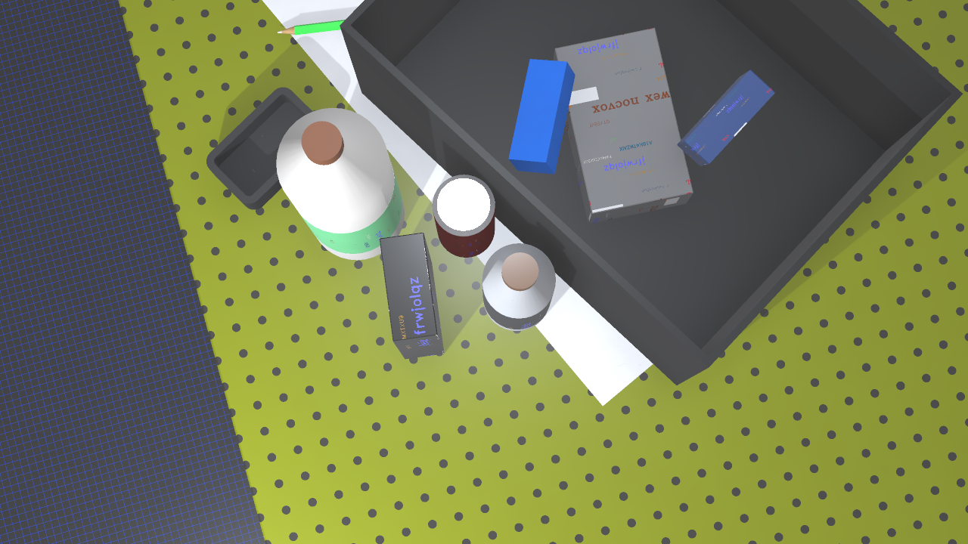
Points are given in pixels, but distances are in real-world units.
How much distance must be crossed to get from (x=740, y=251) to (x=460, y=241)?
27.4 centimetres

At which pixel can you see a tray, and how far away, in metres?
(256, 149), 1.486 metres

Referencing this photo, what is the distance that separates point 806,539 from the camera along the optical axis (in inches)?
56.60

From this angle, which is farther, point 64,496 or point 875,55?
point 64,496

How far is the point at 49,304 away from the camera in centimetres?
216.2

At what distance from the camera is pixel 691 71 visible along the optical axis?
4.899ft

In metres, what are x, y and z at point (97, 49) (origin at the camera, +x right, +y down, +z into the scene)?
(-0.536, -0.309, 2.210)

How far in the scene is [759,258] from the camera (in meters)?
1.469

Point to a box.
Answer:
(726, 118)

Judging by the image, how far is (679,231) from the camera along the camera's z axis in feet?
4.832

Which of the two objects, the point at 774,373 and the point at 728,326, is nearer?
the point at 728,326

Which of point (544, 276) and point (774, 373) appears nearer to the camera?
point (544, 276)

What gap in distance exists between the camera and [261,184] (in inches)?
58.31

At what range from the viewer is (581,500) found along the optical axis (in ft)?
4.735

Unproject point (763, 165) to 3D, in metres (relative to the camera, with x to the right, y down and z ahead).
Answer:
(0.260, -0.099, 1.481)

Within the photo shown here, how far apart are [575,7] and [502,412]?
1.273 feet

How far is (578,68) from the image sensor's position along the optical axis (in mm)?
1435

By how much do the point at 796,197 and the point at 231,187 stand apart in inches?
20.48

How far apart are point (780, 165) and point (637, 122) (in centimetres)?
15.2
